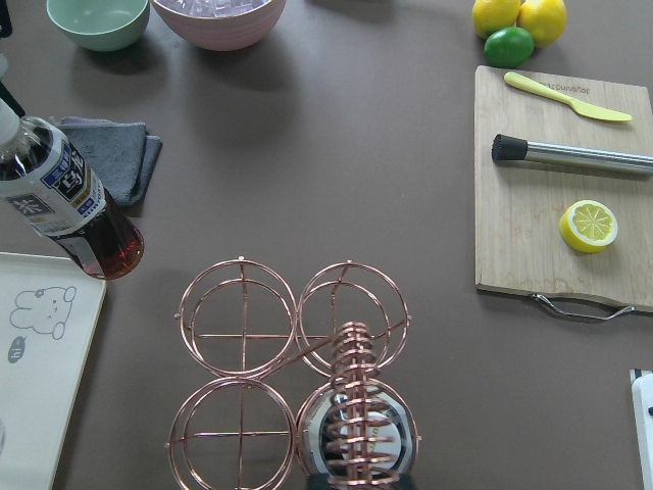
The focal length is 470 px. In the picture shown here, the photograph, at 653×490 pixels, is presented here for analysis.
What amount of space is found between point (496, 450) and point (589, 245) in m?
0.248

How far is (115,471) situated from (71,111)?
1.478 ft

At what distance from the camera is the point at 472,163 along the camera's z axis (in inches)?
24.12

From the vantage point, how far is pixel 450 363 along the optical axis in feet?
1.661

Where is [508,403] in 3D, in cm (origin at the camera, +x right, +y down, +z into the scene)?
(18.8, 16.2, 49.2)

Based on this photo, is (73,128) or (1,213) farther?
(73,128)

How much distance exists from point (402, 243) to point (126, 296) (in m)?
0.320

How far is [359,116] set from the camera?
638mm

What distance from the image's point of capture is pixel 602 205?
554 millimetres

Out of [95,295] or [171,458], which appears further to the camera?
[95,295]

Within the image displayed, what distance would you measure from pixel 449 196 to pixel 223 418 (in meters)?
0.366

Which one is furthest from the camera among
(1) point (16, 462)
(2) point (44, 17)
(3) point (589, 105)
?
(2) point (44, 17)

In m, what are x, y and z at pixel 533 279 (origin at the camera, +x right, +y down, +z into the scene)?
(0.231, 0.035, 0.533)

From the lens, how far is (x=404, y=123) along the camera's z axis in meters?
0.636

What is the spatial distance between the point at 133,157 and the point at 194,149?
0.074 meters

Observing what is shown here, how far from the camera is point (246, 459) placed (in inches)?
18.21

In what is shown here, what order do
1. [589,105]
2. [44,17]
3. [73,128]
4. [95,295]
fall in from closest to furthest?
[95,295] → [73,128] → [589,105] → [44,17]

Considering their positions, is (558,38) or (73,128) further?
(558,38)

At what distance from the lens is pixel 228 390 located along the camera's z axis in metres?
0.489

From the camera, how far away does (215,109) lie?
2.083 ft

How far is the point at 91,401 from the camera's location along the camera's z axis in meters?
0.480

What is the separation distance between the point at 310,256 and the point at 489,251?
206 millimetres

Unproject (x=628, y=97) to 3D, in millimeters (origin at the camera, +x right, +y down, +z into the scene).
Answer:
(418, -209, 656)
